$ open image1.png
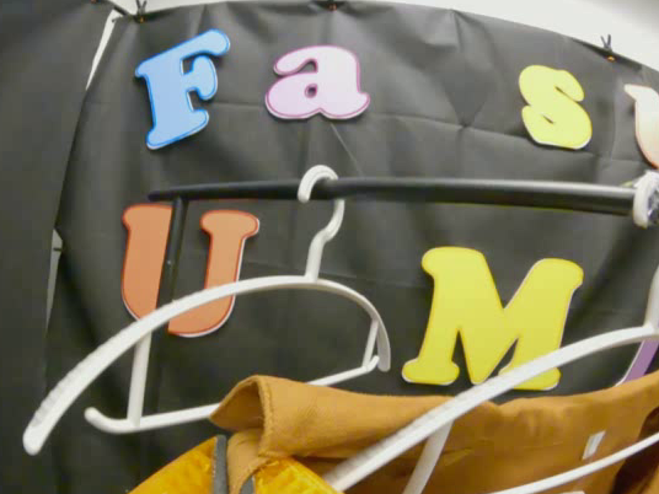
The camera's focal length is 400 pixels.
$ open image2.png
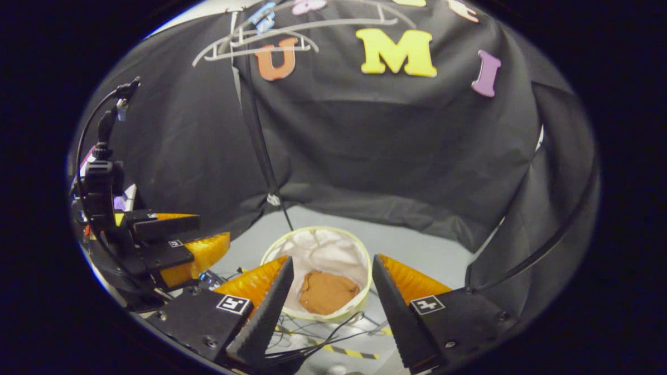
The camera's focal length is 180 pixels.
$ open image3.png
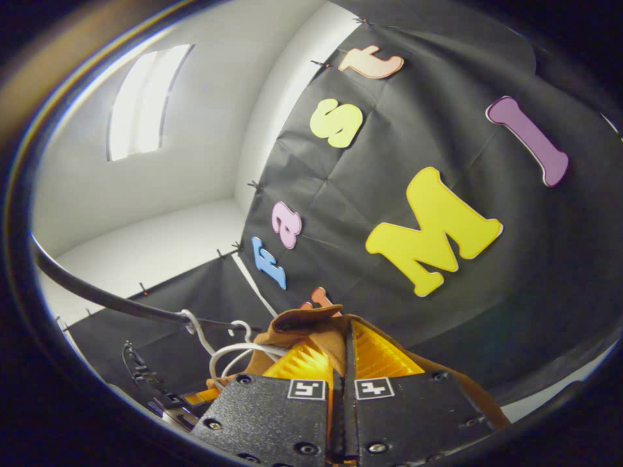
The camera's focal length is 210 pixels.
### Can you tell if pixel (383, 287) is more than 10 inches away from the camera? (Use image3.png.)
Yes.

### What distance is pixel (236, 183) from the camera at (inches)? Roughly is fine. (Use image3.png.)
88 inches.

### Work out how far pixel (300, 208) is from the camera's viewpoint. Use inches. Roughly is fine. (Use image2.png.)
49 inches.

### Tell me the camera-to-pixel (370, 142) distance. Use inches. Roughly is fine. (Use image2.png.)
31 inches.

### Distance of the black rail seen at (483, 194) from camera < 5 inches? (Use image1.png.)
No.

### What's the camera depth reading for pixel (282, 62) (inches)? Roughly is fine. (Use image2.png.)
26 inches.

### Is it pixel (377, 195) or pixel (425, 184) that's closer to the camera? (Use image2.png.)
Pixel (425, 184).

